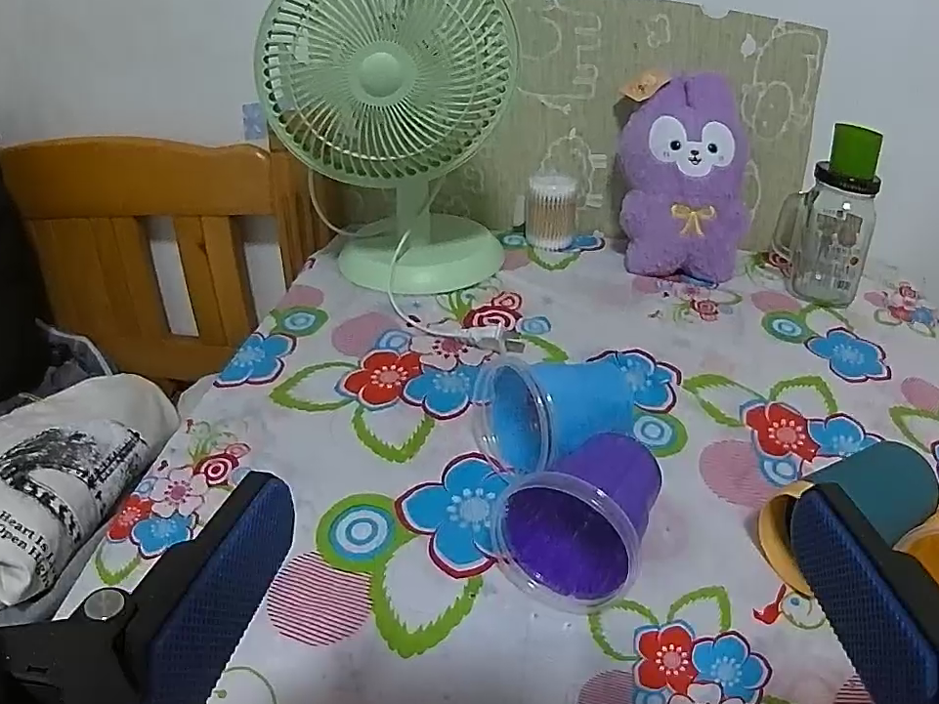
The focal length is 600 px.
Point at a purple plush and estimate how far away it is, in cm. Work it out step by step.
Pixel: (685, 185)
Edges: (624, 180), (744, 178)
Span in pixels = √((744 − 624)² + (180 − 178)²) = 120 px
True span ≈ 12.8 cm
Distance from the camera = focal length × true span / span in pixels = 600 × 12.8 / 120 = 64.0 cm
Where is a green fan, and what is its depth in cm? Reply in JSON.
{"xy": [392, 104], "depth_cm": 44.4}
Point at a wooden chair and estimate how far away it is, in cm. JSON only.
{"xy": [143, 235], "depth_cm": 71.0}
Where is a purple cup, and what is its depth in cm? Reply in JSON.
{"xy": [583, 527], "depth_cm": 30.9}
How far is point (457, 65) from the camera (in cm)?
44.3
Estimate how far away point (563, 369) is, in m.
0.361
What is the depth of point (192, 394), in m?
0.663
